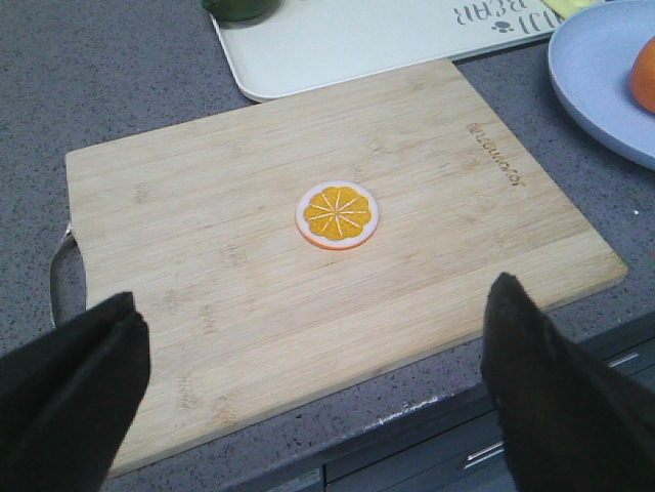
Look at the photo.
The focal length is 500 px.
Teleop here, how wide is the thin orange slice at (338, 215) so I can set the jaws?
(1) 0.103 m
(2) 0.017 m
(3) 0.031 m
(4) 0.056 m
(4)

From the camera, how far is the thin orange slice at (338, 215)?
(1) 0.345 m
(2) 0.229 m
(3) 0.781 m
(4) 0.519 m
(1)

